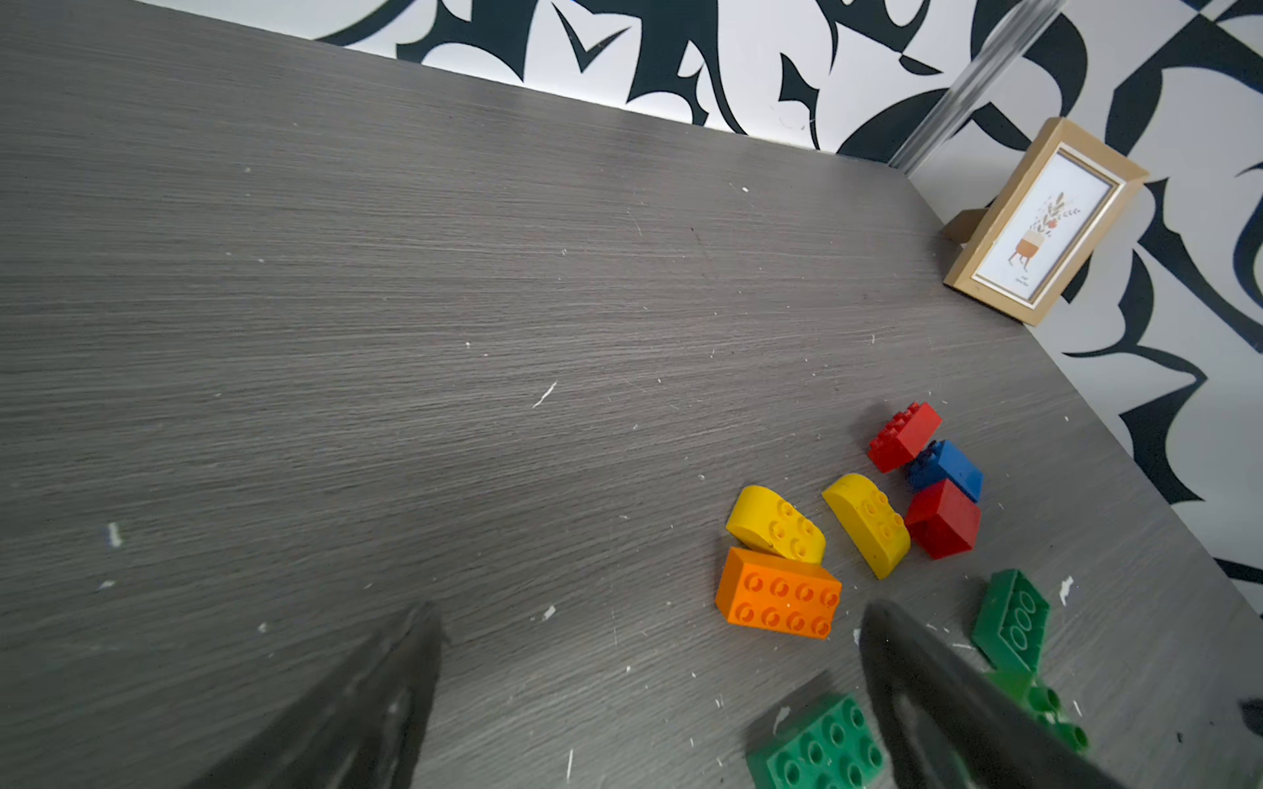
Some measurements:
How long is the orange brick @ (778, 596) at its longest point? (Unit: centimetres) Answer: 6.5 centimeters.
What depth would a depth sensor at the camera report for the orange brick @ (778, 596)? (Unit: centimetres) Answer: 23.5 centimeters.
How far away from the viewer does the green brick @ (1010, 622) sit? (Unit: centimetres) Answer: 30.0 centimeters.
